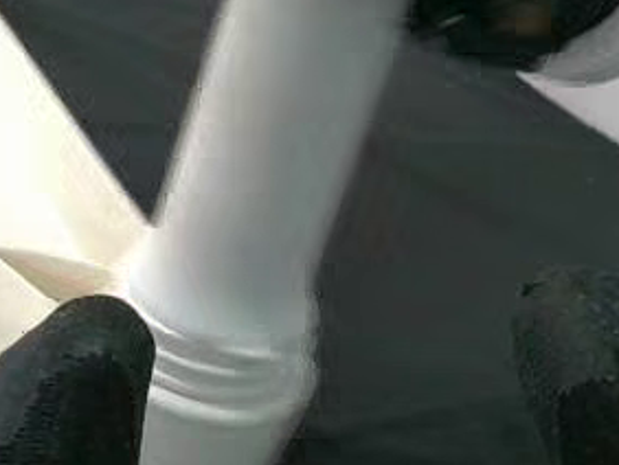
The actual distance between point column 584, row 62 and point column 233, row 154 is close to 7.9 centimetres.
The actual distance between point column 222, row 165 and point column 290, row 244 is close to 2.6 centimetres.
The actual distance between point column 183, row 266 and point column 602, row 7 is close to 11.0 centimetres.
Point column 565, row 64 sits 19.7 centimetres from the camera.
